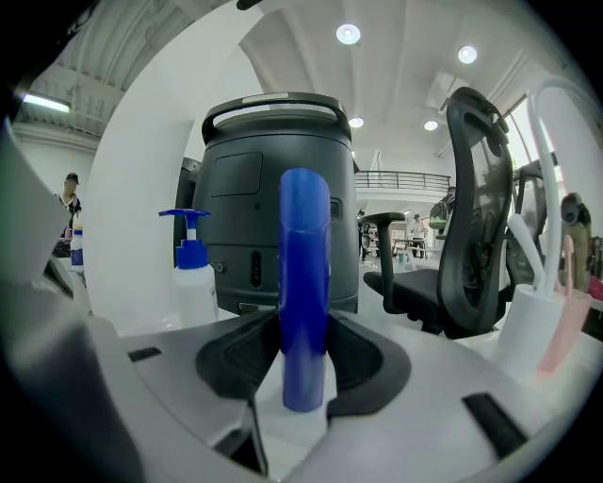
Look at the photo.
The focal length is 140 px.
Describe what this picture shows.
A gripper holds an upright blue object in a bright indoor space, with a white pump bottle, a large dark rounded machine or container, and an office chair behind it.
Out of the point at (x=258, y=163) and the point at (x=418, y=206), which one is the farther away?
the point at (x=418, y=206)
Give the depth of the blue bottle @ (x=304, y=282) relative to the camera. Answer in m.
approx. 0.071 m
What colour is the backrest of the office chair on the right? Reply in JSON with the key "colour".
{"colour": "black"}
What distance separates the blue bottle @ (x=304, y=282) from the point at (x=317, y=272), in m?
approx. 0.009 m
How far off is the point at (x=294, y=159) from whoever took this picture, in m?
approx. 0.348 m
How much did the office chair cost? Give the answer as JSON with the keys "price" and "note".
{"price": null, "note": "The chair's price can't be told from the photo."}
